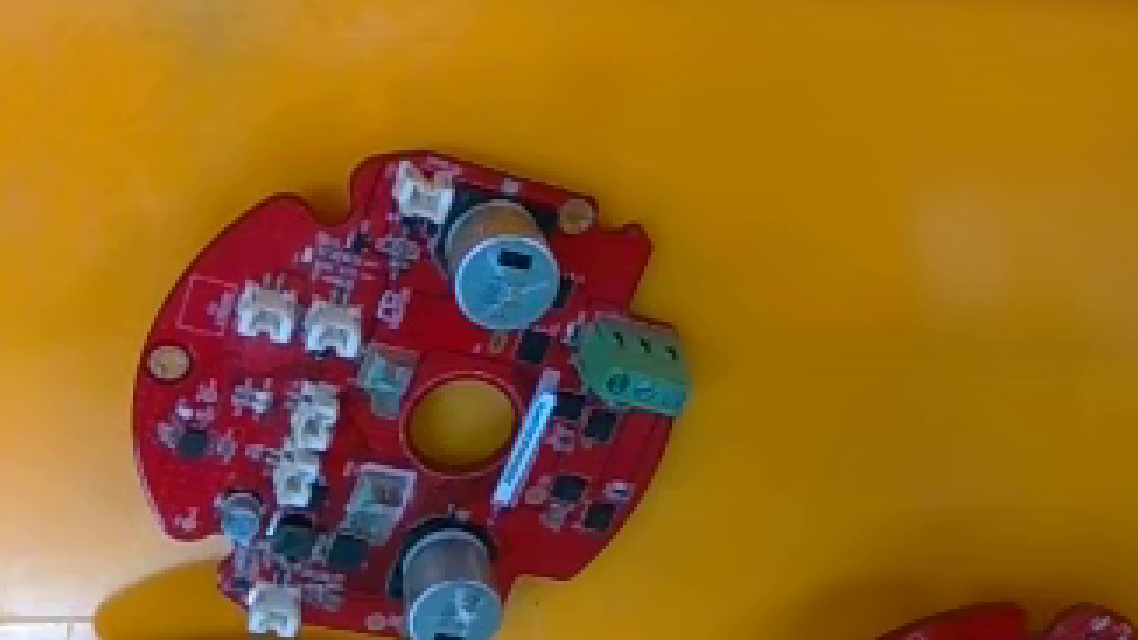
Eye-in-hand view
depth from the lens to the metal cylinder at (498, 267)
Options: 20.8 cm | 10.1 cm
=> 20.8 cm
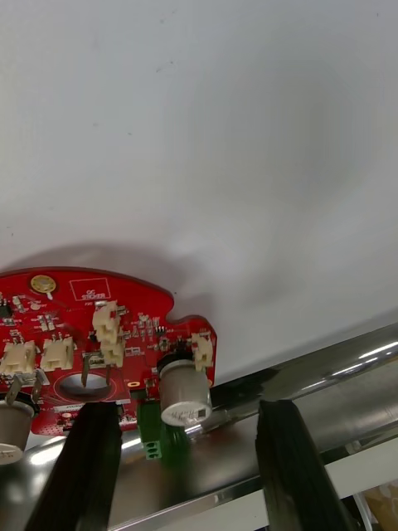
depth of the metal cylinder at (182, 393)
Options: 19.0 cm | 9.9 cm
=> 9.9 cm
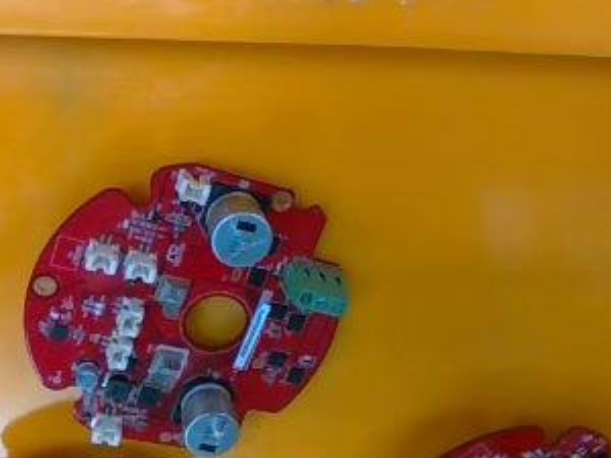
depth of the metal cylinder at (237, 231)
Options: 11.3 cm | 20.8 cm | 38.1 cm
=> 20.8 cm
